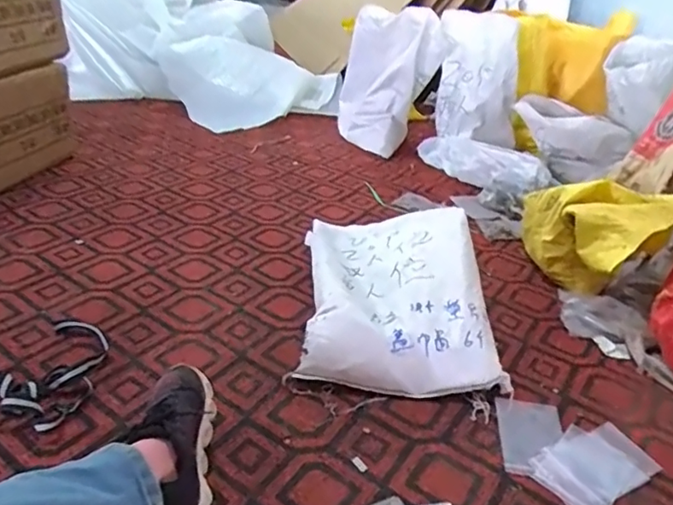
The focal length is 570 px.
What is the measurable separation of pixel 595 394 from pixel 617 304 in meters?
0.257

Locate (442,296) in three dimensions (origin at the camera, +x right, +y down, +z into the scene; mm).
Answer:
(187, 77, 1004)

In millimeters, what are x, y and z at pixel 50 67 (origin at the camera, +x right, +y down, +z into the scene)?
(-772, -500, 1542)

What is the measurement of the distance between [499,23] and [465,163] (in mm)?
412

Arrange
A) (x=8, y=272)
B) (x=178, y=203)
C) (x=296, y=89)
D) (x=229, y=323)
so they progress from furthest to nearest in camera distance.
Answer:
1. (x=296, y=89)
2. (x=178, y=203)
3. (x=8, y=272)
4. (x=229, y=323)

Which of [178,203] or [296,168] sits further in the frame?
[296,168]

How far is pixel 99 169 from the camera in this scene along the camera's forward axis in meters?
1.596

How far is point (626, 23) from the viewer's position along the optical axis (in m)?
1.879

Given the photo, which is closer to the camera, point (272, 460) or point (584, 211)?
point (272, 460)

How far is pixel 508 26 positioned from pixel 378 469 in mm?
1365

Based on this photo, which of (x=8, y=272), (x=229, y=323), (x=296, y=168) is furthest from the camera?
(x=296, y=168)

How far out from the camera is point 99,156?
170.3 cm

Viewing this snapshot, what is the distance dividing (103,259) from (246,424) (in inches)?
23.04

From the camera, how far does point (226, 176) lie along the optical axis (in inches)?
64.44

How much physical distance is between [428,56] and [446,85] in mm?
105

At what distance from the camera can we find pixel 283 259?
4.199 feet

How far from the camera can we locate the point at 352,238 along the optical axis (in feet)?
4.124

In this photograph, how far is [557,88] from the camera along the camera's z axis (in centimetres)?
201.8

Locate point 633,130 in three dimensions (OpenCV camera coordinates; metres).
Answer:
(0.896, -0.370, 1.723)

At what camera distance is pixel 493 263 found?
4.492ft

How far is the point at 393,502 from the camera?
0.715 m

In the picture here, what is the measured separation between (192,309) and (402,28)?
1.088 m

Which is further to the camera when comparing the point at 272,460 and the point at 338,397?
the point at 338,397
